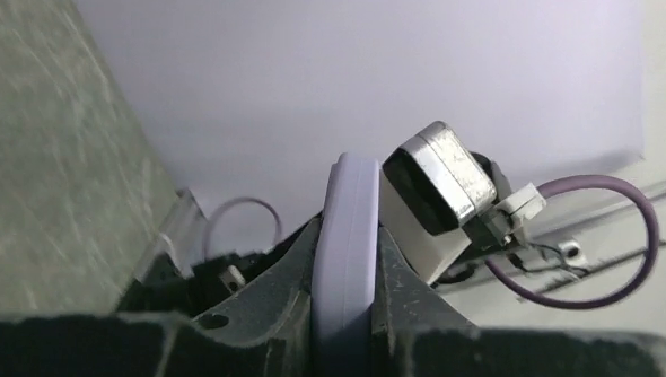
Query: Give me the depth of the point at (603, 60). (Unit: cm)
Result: 82.3
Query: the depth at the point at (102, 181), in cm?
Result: 61.3
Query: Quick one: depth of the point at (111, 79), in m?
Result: 0.725
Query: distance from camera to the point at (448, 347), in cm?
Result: 3.3
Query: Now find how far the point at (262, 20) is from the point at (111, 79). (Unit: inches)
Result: 9.2
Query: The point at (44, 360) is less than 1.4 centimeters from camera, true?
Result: No
